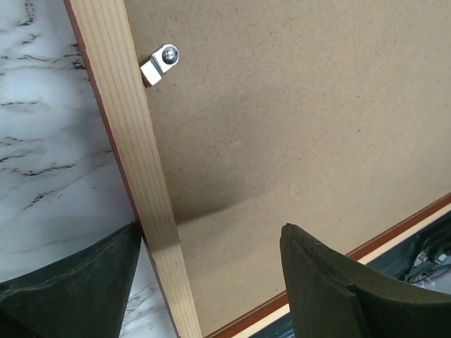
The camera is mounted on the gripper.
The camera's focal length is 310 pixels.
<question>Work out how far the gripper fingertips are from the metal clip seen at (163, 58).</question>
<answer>Around 3.1 in, I'd say.</answer>
